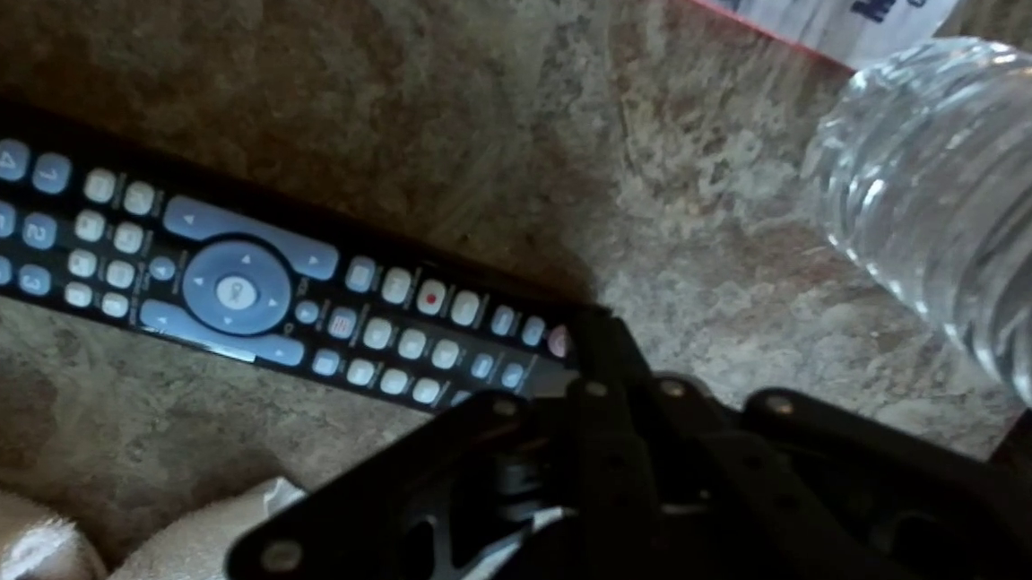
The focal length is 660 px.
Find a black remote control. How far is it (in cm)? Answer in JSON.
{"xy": [65, 220], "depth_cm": 14.7}
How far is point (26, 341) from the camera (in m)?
0.19
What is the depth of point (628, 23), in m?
0.17
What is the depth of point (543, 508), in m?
0.13
